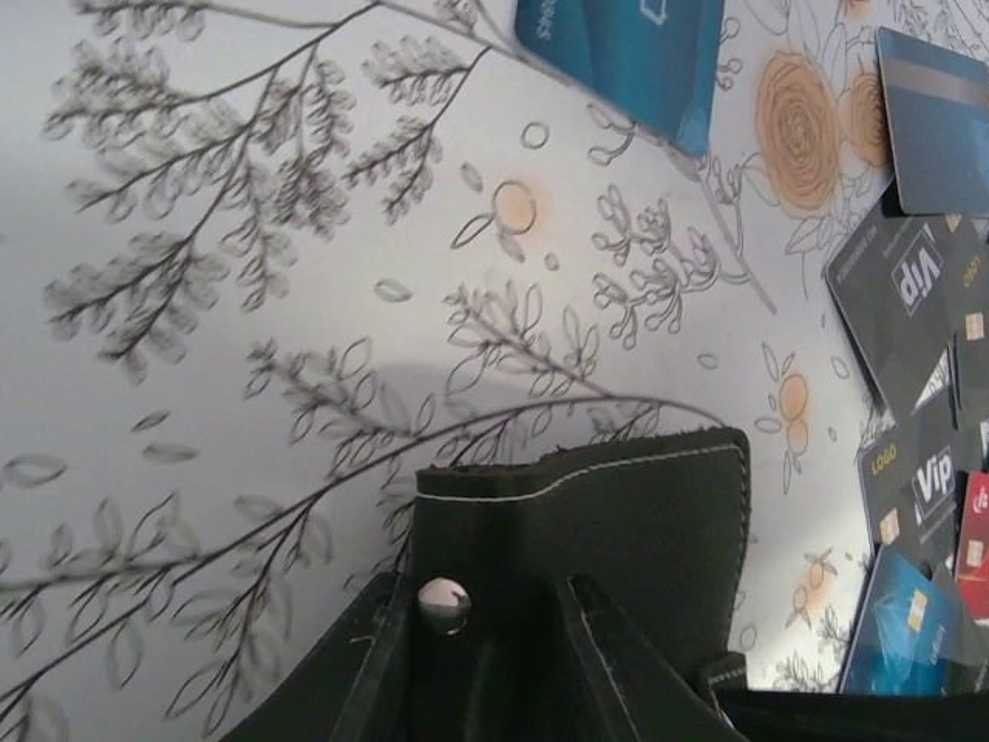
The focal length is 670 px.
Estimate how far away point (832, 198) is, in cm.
17.3
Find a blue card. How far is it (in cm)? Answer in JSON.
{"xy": [934, 78], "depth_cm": 20.7}
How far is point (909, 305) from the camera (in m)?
0.193
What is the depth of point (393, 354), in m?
0.099
